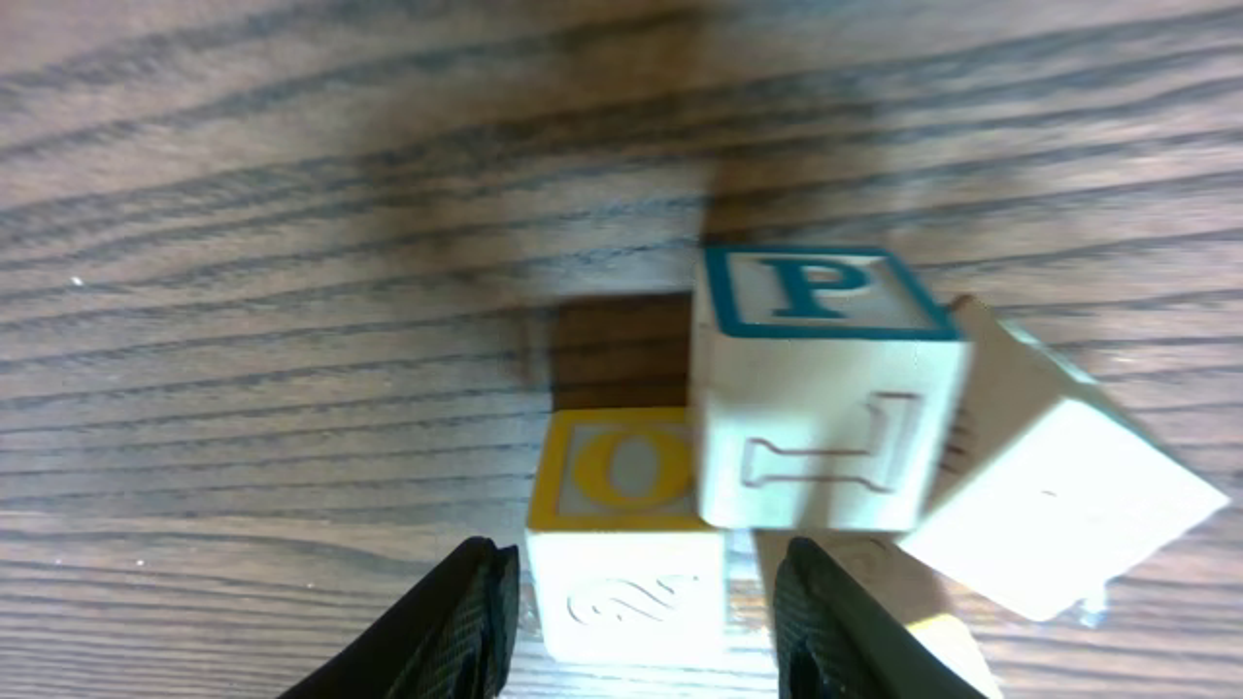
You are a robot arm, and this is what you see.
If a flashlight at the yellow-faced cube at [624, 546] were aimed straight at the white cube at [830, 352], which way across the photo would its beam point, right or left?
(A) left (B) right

(B) right

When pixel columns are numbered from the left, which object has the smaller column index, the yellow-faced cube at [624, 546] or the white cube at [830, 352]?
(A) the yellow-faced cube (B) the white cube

(A) the yellow-faced cube

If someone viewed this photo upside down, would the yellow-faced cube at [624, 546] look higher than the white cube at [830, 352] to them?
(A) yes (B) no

(A) yes

